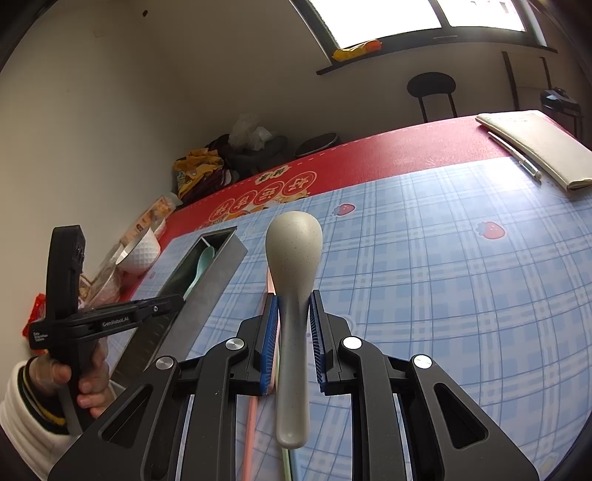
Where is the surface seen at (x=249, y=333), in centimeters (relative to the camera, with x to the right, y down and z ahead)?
(-1.7, 3.5, 8.7)

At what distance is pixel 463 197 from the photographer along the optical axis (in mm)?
195

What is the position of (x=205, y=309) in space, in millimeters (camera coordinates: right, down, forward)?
(-105, 76, 255)

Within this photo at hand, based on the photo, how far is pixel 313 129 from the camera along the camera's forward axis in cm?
110.7

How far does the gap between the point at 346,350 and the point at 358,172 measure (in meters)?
0.323

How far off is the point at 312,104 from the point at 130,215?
40.55 inches

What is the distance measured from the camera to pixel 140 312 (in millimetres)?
165

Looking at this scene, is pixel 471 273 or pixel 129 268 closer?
pixel 471 273

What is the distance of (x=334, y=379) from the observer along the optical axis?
2.49 inches

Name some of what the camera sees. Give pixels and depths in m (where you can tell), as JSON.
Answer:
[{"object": "pen", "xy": [520, 159]}, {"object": "beige speckled spoon", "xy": [294, 281], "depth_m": 0.122}]

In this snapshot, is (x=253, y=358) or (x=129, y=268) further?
(x=129, y=268)

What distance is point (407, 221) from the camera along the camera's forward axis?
0.706ft

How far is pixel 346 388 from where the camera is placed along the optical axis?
6.3cm

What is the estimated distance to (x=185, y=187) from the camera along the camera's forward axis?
34.75 inches

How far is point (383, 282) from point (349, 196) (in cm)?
15.6

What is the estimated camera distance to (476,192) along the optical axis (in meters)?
0.187

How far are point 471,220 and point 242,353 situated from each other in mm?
222

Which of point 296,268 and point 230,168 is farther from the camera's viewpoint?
point 230,168
